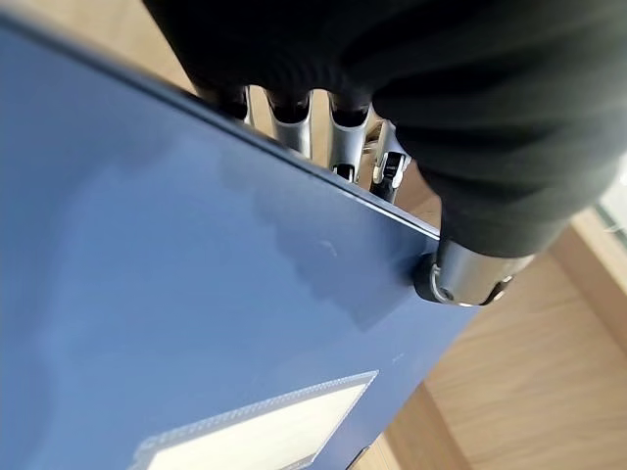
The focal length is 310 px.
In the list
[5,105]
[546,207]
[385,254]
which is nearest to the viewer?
[5,105]

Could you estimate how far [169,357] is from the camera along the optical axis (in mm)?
79

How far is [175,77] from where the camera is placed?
0.273 metres

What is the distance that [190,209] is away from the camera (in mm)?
65

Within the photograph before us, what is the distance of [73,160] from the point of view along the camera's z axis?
51mm

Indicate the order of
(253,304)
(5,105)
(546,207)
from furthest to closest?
(253,304) → (546,207) → (5,105)

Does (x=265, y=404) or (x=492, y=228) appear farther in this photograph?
(x=265, y=404)

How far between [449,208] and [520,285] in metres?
0.609

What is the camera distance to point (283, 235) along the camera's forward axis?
0.284 ft

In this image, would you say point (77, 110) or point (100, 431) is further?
point (100, 431)

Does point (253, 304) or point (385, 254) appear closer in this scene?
point (253, 304)

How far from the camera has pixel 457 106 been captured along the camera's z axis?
0.055 meters

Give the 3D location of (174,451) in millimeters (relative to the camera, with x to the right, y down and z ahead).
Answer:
(-53, 72, 110)

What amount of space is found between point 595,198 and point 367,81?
0.185 ft

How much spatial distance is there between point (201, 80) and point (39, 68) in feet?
0.137

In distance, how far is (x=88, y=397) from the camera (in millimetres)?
73

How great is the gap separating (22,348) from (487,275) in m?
0.114

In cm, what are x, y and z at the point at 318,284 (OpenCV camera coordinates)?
(-0.1, 1.1, 10.1)

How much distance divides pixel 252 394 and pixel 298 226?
0.217ft

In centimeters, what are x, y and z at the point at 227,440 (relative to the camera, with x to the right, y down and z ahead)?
(-3.8, 7.8, 12.6)

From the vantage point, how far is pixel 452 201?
0.076 metres

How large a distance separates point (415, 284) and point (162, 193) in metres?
0.103

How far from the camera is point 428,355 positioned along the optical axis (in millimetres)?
184
